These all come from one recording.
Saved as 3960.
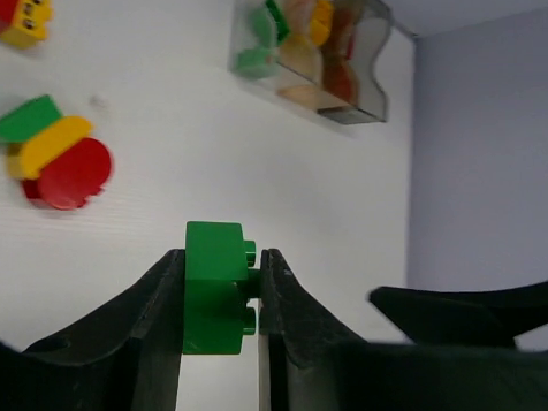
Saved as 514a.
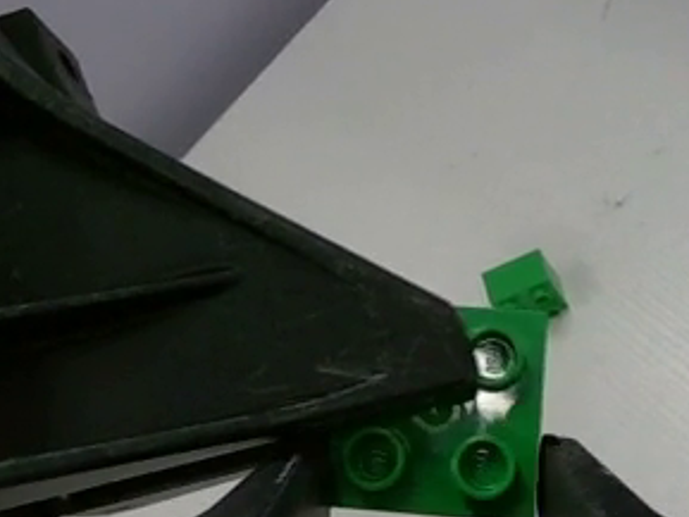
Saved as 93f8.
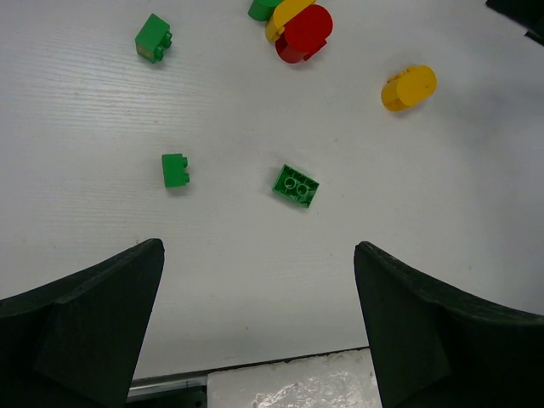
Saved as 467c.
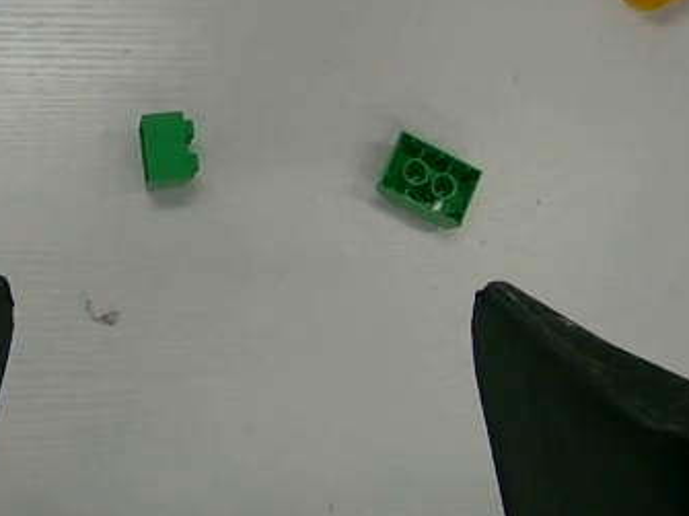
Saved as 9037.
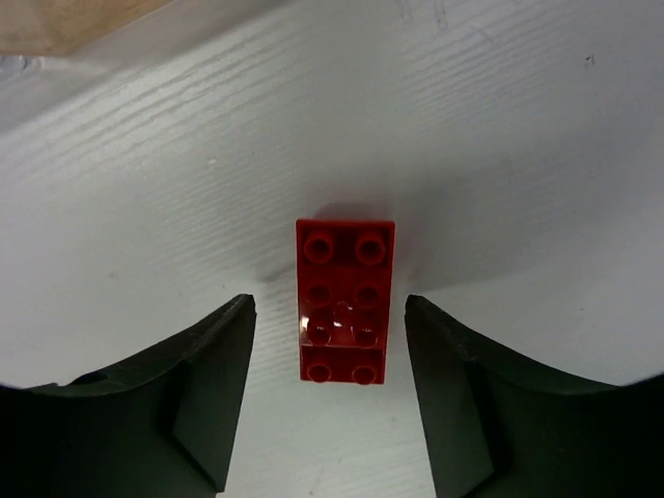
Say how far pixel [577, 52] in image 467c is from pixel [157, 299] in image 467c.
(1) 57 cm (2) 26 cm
2
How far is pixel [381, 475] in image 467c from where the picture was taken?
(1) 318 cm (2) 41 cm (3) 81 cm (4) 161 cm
2
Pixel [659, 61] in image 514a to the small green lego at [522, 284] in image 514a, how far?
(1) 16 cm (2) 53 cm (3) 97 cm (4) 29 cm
1
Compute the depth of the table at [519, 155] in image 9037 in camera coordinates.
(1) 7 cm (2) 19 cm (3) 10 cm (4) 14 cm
4
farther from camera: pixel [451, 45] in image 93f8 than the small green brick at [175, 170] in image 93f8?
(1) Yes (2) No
1
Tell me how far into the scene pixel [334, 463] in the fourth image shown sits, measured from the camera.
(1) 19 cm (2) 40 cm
2
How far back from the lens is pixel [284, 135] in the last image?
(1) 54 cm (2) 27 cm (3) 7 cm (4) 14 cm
4
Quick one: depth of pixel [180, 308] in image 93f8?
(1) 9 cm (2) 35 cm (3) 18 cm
2
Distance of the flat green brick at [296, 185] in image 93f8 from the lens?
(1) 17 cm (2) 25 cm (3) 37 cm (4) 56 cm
3
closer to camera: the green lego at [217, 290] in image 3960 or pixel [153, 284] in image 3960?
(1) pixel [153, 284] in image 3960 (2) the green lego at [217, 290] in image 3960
1
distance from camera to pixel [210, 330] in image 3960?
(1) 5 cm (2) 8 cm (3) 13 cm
3
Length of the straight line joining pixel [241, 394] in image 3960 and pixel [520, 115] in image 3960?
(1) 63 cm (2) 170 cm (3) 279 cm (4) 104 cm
1
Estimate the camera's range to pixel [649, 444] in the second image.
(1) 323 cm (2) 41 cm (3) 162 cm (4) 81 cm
2
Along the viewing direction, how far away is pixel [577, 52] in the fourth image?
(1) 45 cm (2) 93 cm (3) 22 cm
1
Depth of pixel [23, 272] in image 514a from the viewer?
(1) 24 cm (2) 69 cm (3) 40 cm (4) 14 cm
4
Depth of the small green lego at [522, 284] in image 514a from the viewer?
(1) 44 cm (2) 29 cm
1
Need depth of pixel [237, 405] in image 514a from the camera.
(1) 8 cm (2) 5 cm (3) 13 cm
3
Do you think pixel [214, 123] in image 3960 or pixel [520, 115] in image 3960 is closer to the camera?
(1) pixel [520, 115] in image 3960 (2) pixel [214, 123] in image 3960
2
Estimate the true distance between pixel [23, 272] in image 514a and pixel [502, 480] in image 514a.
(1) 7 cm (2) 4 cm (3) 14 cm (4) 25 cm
1
